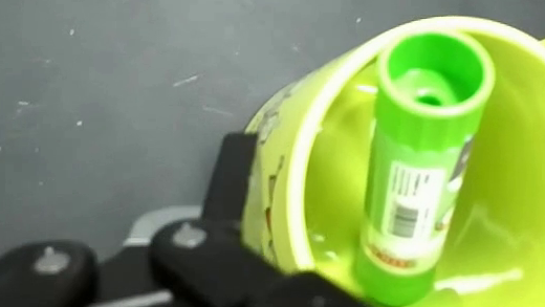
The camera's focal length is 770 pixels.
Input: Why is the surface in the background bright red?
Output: The background surface is not red; it is dark grey.
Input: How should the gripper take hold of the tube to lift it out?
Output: Grip its upper end gently
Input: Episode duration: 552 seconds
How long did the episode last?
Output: The episode lasted 552 seconds.
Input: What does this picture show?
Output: A green tube with a barcode label stands inside a yellow-green cup on a dark grey surface, with part of a black gripper at the lower left.
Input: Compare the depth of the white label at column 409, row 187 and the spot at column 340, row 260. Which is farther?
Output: The spot at column 340, row 260 is deeper.
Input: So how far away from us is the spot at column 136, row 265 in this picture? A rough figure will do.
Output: Somewhere near 12 cm.
